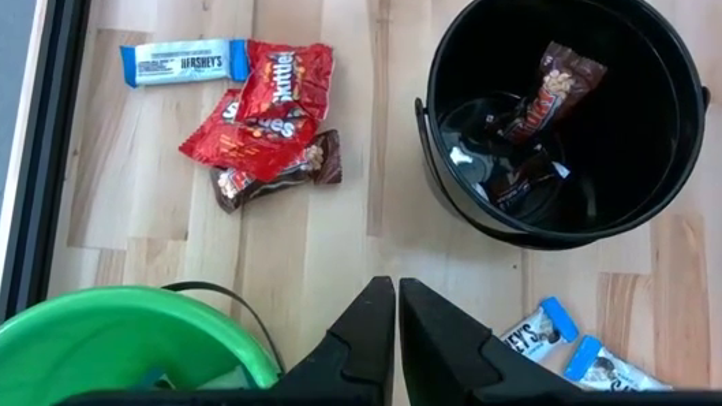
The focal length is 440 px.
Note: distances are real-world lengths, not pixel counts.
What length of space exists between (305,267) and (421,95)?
6.34 inches

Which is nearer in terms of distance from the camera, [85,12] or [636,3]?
[636,3]

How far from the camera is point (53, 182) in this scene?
321 mm

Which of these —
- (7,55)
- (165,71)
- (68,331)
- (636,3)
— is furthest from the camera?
(7,55)

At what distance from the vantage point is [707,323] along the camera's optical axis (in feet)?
1.08

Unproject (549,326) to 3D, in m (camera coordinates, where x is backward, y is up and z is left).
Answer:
(-0.316, -0.089, -0.136)

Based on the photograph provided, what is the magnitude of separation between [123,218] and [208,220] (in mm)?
63

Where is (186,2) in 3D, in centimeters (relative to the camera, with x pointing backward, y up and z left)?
(-35.6, 16.1, 14.0)

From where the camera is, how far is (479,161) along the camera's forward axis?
1.113 feet

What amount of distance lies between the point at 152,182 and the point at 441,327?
0.31 metres

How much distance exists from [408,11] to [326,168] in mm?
150

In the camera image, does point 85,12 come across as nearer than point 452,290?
No

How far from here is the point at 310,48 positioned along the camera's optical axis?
0.35 m

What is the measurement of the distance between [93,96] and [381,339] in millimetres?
357

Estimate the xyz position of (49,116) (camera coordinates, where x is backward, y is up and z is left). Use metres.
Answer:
(-0.319, 0.063, 0.226)

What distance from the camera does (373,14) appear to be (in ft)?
1.19

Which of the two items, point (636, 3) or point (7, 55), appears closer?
point (636, 3)

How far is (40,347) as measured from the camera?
0.20 metres

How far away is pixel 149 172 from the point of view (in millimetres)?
332

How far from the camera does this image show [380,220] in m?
0.33

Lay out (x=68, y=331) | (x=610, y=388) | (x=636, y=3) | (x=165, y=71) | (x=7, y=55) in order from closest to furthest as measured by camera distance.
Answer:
(x=68, y=331), (x=636, y=3), (x=610, y=388), (x=165, y=71), (x=7, y=55)

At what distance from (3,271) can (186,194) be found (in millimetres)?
132

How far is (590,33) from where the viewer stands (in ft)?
0.88
